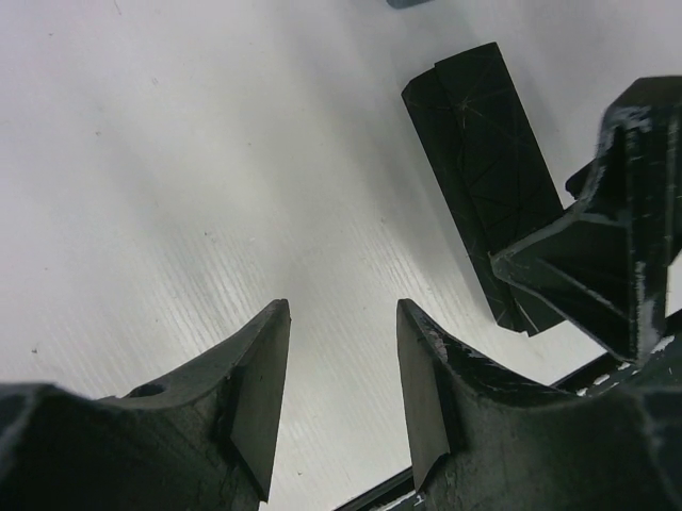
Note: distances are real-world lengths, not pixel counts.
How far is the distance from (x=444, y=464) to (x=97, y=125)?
24.8cm

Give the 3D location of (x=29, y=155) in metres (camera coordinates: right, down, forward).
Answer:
(-0.176, -0.055, 0.227)

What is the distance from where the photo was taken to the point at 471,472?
0.208ft

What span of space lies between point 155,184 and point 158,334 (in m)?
0.09

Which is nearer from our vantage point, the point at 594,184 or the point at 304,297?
the point at 594,184

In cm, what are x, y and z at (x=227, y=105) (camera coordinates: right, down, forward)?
(-7.0, -8.6, 24.0)

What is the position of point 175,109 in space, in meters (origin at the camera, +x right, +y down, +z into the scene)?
(-0.099, -0.083, 0.236)

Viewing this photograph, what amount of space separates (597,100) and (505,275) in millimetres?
157

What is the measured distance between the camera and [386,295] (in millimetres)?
259

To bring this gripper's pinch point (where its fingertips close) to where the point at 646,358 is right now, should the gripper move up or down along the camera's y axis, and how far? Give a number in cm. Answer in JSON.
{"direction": "down", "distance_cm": 1.9}

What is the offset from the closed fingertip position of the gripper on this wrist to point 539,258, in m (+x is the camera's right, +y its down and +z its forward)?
(0.086, -0.018, 0.031)

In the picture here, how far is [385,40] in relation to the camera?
0.824 feet

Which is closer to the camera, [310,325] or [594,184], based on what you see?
[594,184]

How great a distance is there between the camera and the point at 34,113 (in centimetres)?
22.6

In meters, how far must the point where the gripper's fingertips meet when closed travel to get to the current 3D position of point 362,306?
0.11

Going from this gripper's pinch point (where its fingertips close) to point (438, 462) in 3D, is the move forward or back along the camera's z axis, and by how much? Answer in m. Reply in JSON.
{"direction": "back", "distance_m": 0.067}

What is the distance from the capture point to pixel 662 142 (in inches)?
3.99

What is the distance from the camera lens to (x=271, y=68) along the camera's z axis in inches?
9.55

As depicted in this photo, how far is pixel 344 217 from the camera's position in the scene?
25.3 cm

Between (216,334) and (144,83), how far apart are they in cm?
15.0

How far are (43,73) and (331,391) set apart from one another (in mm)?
244

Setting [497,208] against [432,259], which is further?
[432,259]

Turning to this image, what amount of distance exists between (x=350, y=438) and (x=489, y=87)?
223 mm

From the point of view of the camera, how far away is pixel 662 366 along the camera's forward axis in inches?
11.31

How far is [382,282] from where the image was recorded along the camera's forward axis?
258mm
